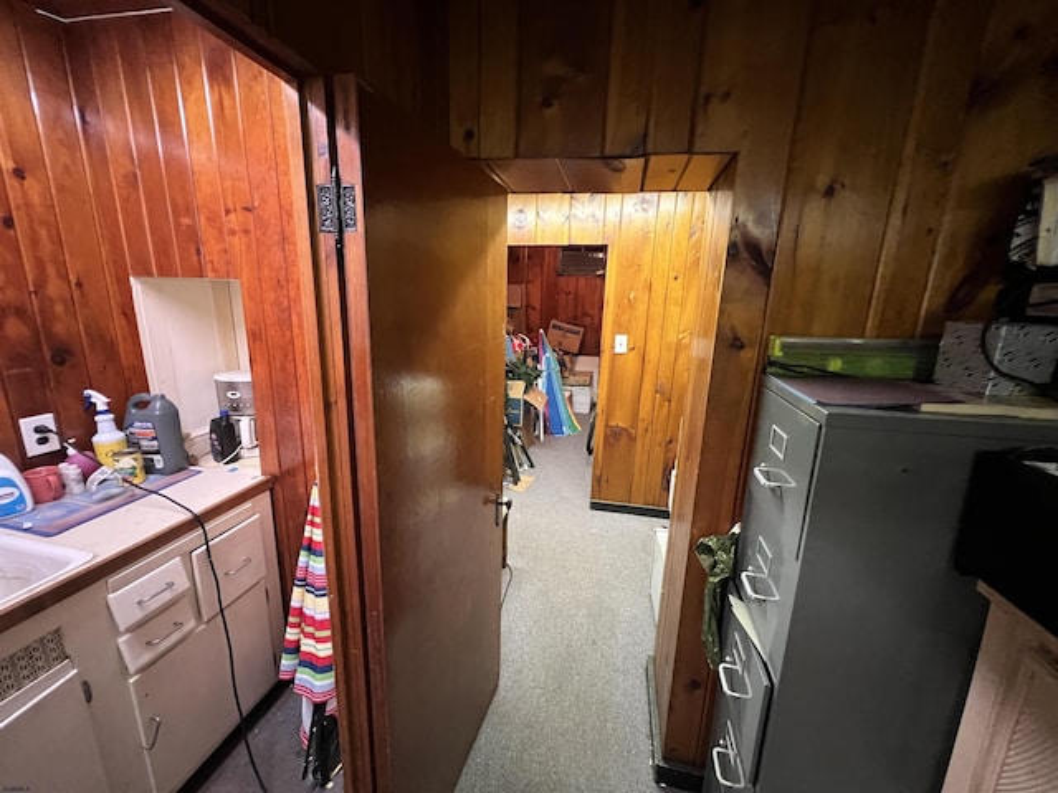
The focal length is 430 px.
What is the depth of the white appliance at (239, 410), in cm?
178.0
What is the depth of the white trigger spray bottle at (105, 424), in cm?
151.9
